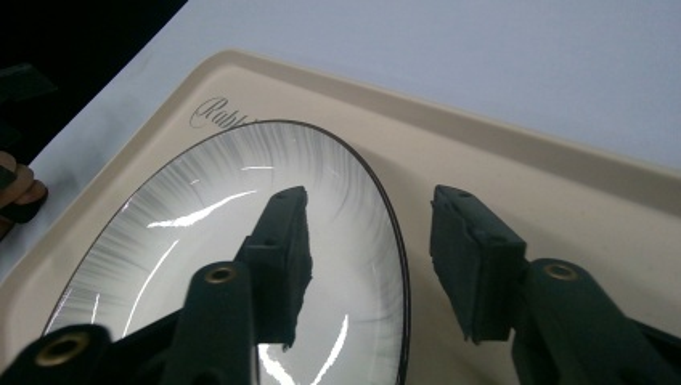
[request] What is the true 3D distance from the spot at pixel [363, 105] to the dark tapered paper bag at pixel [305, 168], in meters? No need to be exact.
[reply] Not in the image
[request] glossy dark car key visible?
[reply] No
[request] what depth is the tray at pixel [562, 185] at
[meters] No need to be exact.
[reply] Approx. 0.12 m
